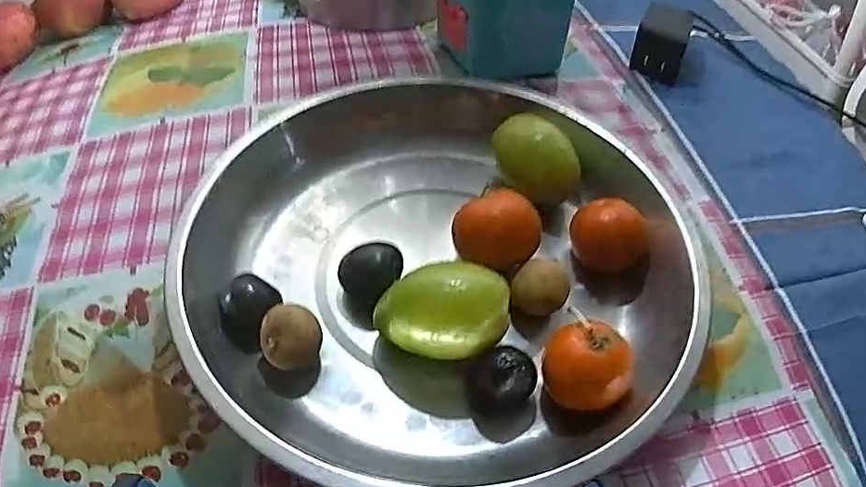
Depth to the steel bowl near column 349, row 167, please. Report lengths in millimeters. I'd say 296 millimeters.
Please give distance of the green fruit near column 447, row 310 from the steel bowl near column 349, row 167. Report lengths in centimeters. Straight line: 12.3 centimeters.
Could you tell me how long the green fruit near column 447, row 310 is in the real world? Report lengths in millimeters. I'd put the green fruit near column 447, row 310 at 52 millimeters.
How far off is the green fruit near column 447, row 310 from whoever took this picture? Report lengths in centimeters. 21.1 centimeters, roughly.
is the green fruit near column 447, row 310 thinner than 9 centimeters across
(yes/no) yes
